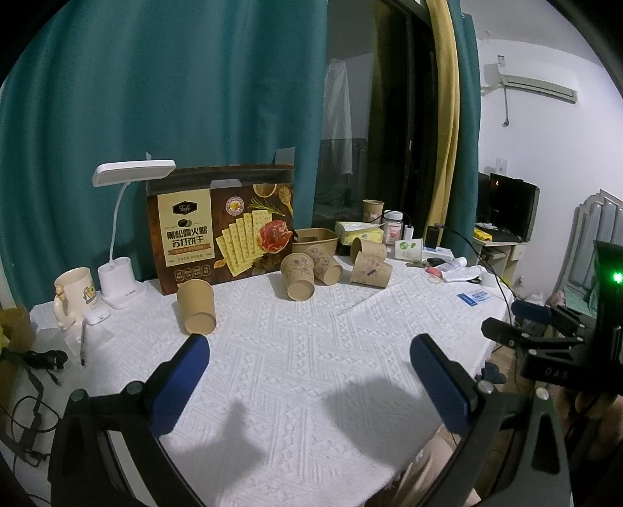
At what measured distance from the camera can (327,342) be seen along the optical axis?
14.54 inches

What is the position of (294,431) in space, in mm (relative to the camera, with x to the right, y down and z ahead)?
(-15, 185, 221)

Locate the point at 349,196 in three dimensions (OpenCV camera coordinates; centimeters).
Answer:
(26.0, -43.9, 146.0)

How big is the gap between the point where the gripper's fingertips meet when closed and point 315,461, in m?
0.176

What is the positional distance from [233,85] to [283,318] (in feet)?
1.894

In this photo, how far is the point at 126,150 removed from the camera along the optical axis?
1.232 feet

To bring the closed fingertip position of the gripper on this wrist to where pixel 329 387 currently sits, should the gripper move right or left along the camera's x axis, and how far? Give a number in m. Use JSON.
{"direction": "right", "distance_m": 0.028}

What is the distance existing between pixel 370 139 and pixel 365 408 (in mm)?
1429

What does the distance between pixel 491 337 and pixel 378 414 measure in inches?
6.40

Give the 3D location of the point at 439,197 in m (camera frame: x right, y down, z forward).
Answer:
(0.647, -0.340, 1.022)

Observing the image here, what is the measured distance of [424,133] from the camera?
3.436 ft

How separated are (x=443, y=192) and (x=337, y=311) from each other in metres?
0.956

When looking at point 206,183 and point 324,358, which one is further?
point 206,183

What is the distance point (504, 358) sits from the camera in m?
1.144

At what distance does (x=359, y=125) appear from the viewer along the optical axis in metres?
1.304

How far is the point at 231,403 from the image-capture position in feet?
0.813

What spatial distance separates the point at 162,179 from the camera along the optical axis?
377 millimetres

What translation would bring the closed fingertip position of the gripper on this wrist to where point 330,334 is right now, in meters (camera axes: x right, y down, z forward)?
(0.036, 0.078, 0.258)

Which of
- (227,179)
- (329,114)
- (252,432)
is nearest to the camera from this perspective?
(252,432)

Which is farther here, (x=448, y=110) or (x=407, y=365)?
(x=448, y=110)

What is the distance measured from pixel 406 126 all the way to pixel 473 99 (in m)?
0.440

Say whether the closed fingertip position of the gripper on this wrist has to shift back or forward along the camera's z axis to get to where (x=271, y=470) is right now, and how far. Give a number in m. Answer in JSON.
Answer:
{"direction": "forward", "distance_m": 0.042}

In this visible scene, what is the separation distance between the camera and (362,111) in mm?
1253

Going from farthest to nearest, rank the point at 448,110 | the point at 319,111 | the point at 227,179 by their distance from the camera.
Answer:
the point at 448,110 > the point at 319,111 > the point at 227,179

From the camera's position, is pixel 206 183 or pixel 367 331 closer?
pixel 367 331

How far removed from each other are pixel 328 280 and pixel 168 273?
352 mm

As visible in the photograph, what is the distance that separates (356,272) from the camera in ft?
1.711
